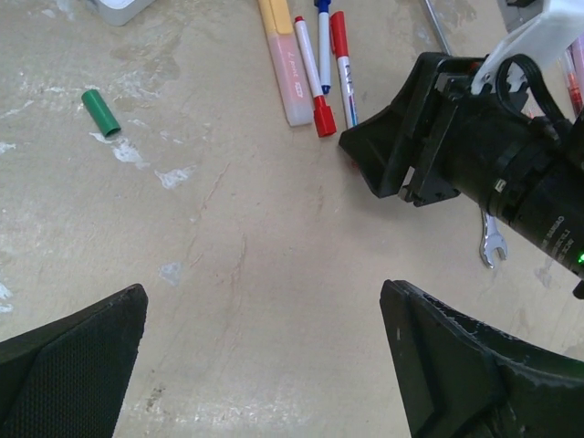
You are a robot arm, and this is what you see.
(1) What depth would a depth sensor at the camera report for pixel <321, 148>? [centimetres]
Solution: Maybe 34.4 cm.
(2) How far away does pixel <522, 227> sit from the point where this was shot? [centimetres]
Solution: I'd say 21.7 cm.
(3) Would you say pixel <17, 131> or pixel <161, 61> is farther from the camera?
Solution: I'd go with pixel <161, 61>.
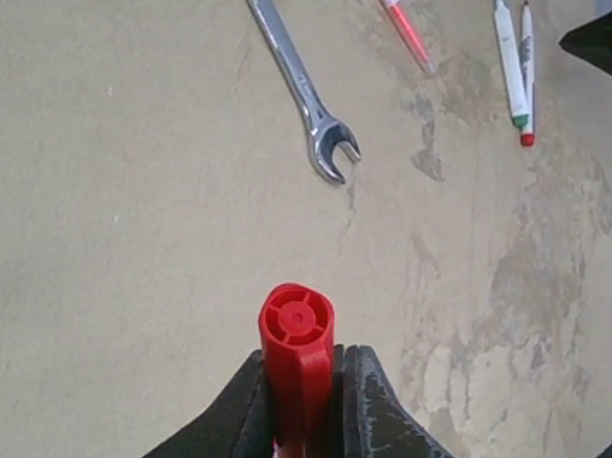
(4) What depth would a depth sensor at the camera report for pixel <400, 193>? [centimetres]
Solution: Maybe 45.4 cm.
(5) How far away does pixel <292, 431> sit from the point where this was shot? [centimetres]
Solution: I'd say 13.1 cm.
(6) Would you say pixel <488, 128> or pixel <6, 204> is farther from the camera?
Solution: I'd go with pixel <488, 128>.
